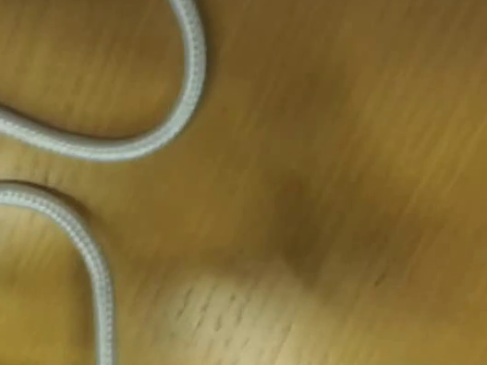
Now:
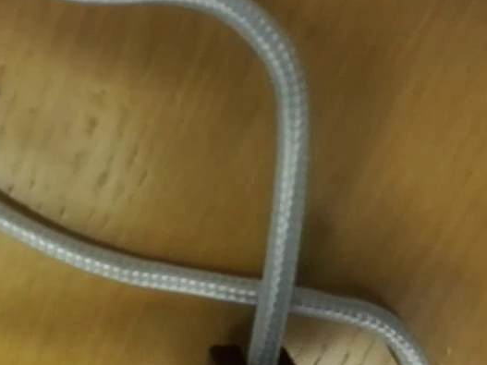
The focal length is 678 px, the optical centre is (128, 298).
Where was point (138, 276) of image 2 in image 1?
out of view
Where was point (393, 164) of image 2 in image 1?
[185, 312]
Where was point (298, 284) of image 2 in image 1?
out of view
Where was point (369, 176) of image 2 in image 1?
[168, 319]
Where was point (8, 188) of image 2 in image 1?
out of view
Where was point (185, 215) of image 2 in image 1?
[32, 346]
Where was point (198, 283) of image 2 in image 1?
out of view
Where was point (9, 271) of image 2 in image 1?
out of view
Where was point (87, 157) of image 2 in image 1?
out of view
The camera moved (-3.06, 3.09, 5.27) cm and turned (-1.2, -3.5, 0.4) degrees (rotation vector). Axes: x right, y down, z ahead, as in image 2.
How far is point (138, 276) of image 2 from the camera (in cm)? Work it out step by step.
In image 1: out of view, so can't triangulate
Depth by eye ~ 16.3 cm
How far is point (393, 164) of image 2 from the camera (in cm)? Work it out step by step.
In image 1: (185, 312)
Lens distortion: small
Corrected for the turn = (185, 312) rotated by (1.2, 3.5, -0.4) degrees = (227, 297)
Shift in x = 227 - 393 = -166 px
Pixels from centre = 227 - 128 = 99 px
Depth = (focal length * move right - pixels from centre * move ahead) / shift = (678 * (-3.06) - 99 * 5.27) / (-166) = (-2074.68 - 521.73) / (-166) = -2596.41 / (-166) = 15.6 cm
